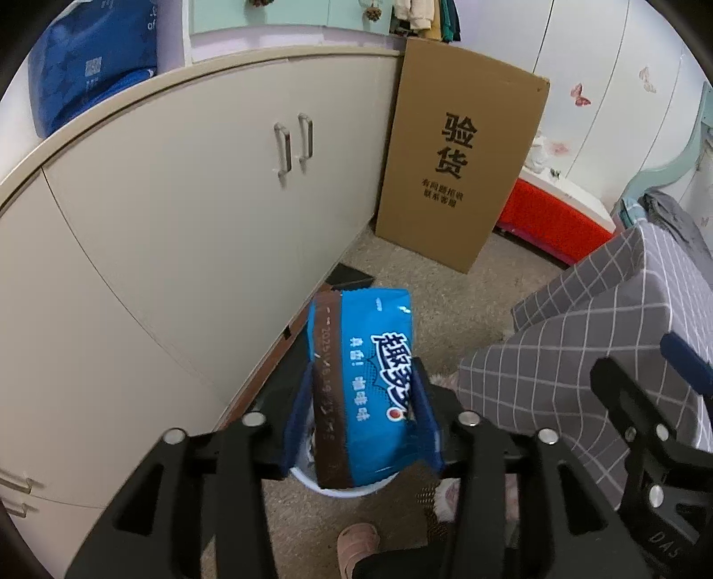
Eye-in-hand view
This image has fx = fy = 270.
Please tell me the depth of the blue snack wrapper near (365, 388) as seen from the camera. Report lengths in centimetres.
10.3 cm

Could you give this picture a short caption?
A black gripper holds a packet above a bin in a bedroom.

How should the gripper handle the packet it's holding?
Hold it gently but firmly by its sides so it doesn't slip or get crushed.

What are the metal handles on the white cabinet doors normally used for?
Pulling the doors open

